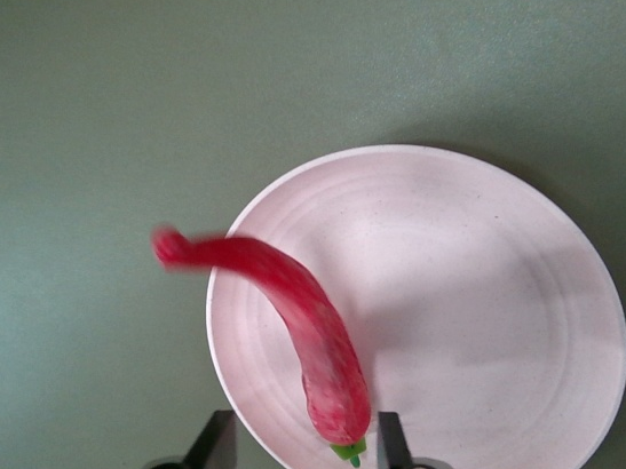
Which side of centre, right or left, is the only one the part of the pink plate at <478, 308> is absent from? Left.
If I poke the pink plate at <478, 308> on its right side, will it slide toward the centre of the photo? Yes.
